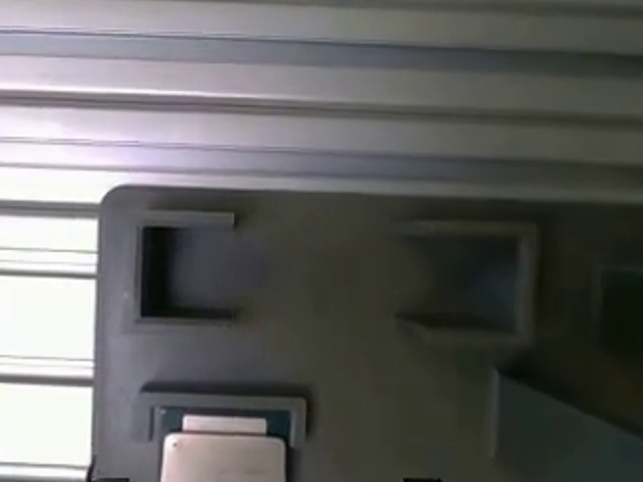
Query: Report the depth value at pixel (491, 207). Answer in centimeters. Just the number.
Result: 29.2
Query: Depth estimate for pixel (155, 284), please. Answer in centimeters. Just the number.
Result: 26.7
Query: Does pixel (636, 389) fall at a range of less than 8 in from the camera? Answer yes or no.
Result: no
